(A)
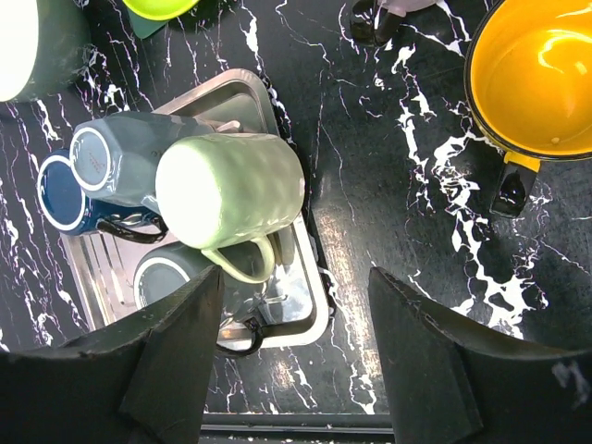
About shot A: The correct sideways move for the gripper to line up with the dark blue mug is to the left.
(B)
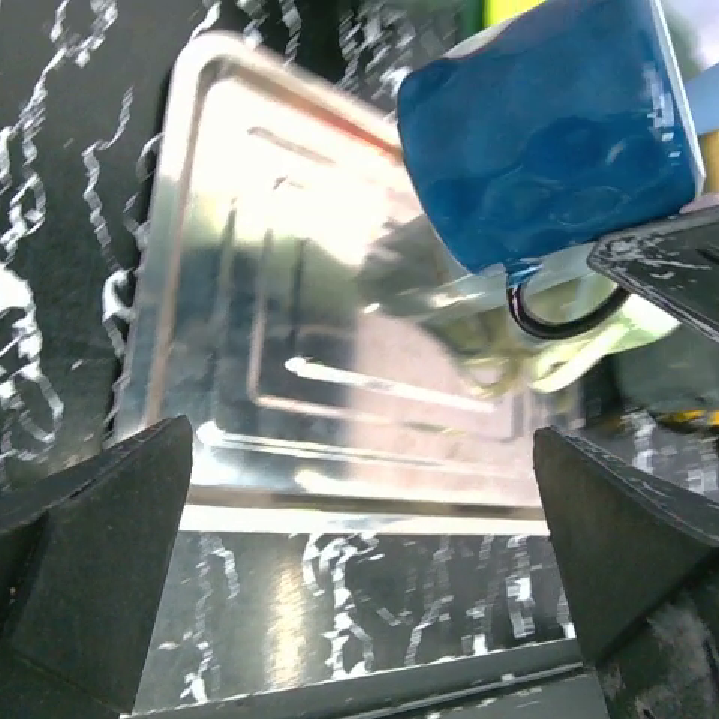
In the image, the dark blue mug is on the right.
